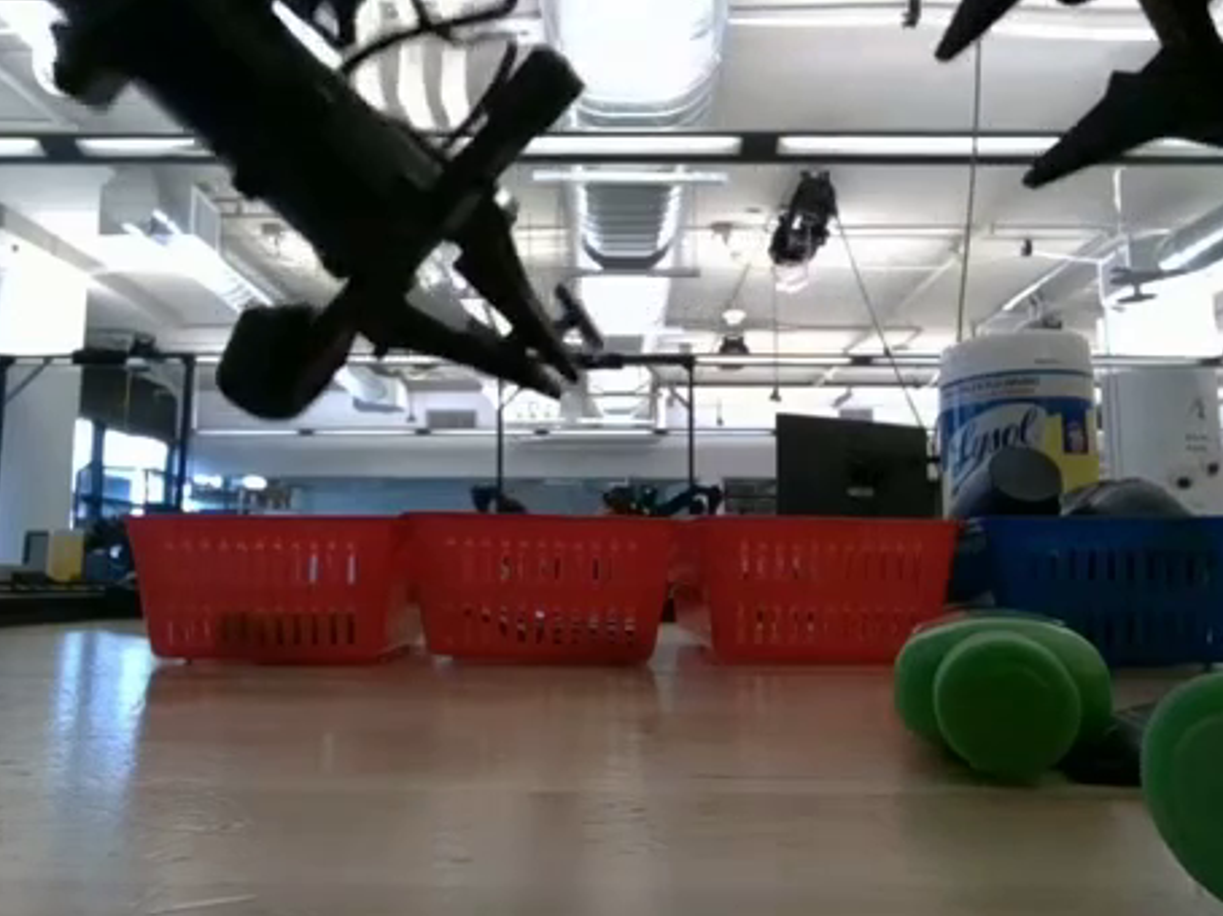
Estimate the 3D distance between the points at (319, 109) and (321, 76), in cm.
1.8
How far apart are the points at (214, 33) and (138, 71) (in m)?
0.033
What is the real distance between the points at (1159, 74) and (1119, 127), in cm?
4.0
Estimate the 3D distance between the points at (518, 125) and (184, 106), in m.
0.120
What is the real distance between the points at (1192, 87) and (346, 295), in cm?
36.5
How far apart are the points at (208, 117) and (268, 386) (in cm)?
9.9
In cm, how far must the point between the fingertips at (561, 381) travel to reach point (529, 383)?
1.7
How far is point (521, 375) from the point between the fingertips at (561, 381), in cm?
2.0
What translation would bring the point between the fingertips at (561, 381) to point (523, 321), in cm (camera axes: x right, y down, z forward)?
-1.4, -2.1, -2.7
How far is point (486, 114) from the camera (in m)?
0.311
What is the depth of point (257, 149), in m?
0.316
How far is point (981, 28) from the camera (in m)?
0.357
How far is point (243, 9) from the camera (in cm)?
30.9
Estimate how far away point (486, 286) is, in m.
0.340
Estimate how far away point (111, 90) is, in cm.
33.2
